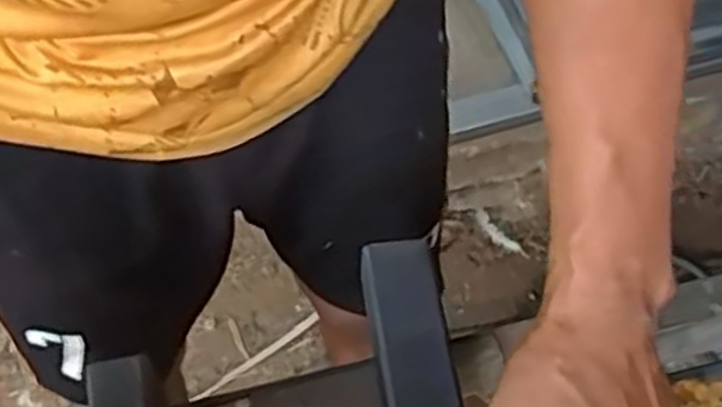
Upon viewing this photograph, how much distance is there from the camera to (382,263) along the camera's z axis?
18.99 inches

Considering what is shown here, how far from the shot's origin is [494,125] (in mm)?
1396

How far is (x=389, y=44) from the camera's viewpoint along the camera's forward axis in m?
0.55

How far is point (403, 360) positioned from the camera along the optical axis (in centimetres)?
44.8

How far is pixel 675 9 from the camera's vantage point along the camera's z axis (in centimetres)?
33.2

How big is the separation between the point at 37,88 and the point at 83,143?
5.2cm

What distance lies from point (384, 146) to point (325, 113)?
0.05m

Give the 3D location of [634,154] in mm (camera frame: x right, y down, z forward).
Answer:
(110, -19, 332)

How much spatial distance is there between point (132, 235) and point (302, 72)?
0.16 m

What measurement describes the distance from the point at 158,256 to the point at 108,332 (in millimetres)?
92

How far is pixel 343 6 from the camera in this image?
0.46 metres

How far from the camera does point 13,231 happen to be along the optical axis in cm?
52.7

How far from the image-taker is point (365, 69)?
21.45 inches

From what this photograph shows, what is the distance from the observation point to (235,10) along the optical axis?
1.442 ft

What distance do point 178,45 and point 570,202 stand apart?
21.6 cm

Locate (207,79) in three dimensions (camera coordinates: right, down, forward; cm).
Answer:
(-7.6, -6.2, 44.8)

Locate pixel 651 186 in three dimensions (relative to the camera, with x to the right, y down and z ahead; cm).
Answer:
(12.0, -0.7, 33.8)

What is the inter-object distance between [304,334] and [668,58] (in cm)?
108.2

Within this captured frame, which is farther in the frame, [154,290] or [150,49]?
[154,290]
